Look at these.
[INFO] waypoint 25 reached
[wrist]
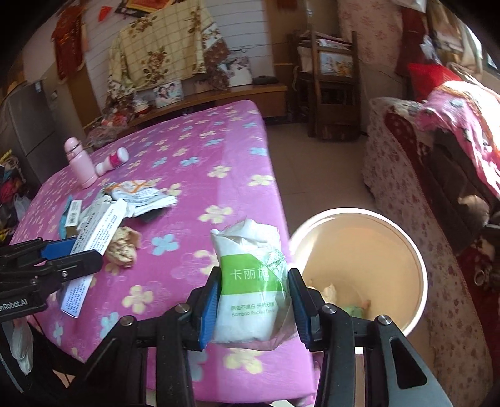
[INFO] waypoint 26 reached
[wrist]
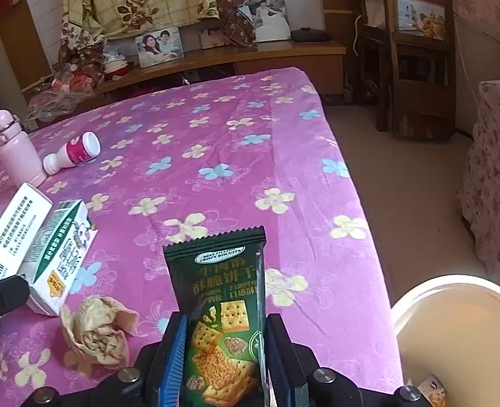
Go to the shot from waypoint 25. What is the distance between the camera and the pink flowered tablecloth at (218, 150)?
It's about 39.0 cm away.
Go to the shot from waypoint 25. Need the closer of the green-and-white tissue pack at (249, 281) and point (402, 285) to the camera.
The green-and-white tissue pack at (249, 281) is the nearer one.
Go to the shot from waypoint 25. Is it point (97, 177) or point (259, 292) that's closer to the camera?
That's point (259, 292).
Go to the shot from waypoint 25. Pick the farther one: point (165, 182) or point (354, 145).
Point (354, 145) is more distant.
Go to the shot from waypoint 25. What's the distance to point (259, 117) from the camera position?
Close to 54.7 cm.
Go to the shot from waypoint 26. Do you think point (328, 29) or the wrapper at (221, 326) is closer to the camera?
The nearer one is the wrapper at (221, 326).
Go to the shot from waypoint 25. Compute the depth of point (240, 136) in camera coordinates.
It's about 43.0 cm away.
